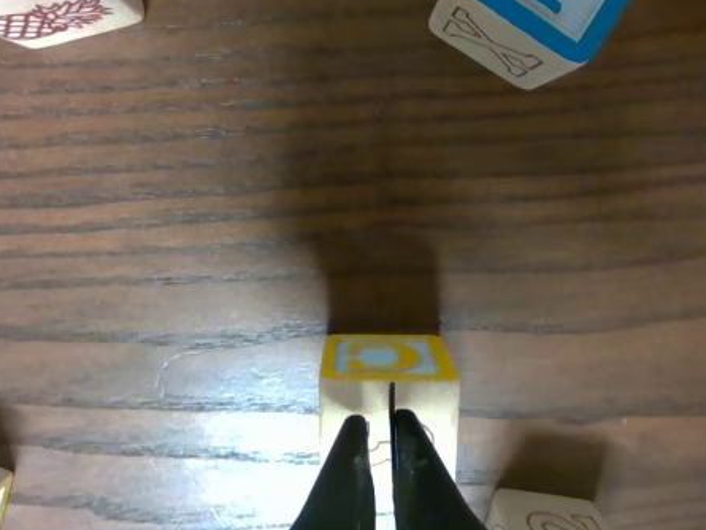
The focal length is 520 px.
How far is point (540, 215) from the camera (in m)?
0.130
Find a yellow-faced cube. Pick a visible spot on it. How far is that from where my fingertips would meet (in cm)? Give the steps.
Where the fingertips would meet: at (366, 459), depth ≈ 9.5 cm
Yellow-faced cube: at (370, 361), depth ≈ 11.5 cm
Forward = object depth - fingertip depth = 11.5 - 9.5 = 2.0 cm
Right of the fingertips ≈ 0.1 cm
Down from the fingertips ≈ -1.5 cm
Straight-line distance = sqrt(forward^2 + right^2 + down^2) = sqrt(2.0^2 + 0.1^2 + (-1.5)^2) = 2.5 cm
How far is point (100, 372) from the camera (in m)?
0.134
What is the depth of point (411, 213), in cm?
12.9
